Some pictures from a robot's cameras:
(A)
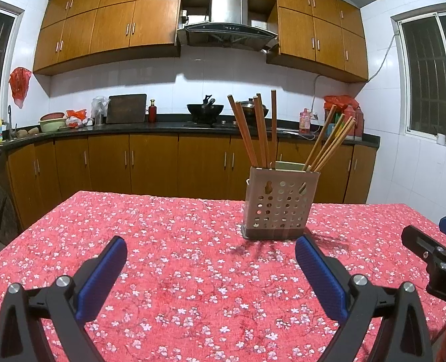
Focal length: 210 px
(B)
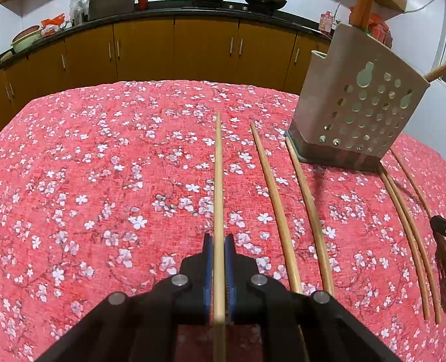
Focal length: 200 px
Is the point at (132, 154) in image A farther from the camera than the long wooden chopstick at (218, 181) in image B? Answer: Yep.
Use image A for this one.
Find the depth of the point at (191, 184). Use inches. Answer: 61
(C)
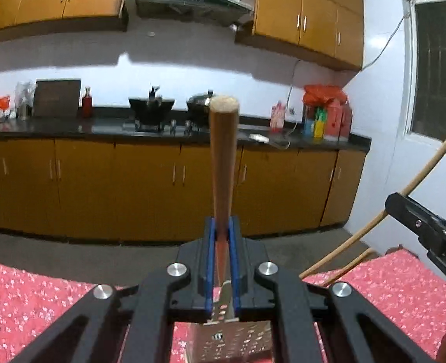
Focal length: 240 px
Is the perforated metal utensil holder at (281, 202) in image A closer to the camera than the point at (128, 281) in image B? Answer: Nope.
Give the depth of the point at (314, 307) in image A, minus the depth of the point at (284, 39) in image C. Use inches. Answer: -49
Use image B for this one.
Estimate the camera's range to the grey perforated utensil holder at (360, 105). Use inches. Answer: 6
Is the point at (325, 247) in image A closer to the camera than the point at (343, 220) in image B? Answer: Nope.
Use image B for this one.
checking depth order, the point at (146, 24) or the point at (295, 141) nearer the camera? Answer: point at (295, 141)
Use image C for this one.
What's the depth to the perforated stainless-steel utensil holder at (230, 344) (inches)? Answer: 10
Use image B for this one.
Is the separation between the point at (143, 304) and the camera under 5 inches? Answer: Yep.
